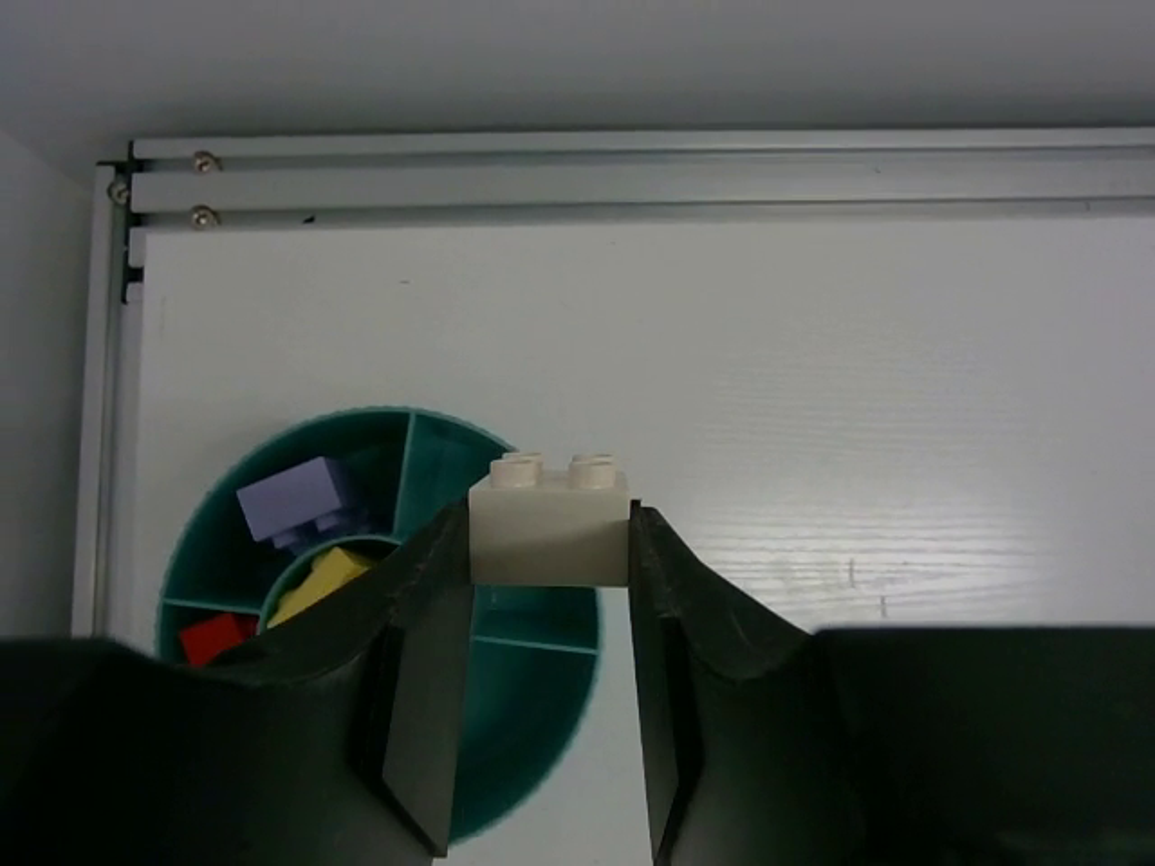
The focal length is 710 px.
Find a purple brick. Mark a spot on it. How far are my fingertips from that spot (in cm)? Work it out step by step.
Where the fingertips would meet: pixel (552, 522), depth ~ 14.9 cm
Purple brick: pixel (302, 495), depth ~ 24.3 cm
Forward = object depth - fingertip depth = 24.3 - 14.9 = 9.4 cm
Right of the fingertips ~ -9.0 cm
Down from the fingertips ~ 0.3 cm
Distance = sqrt(forward**2 + right**2 + down**2) = sqrt(9.4**2 + (-9.0)**2 + 0.3**2) = 13.0 cm
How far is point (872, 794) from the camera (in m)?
0.036
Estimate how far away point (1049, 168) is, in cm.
38.1
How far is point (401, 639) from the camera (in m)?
0.087
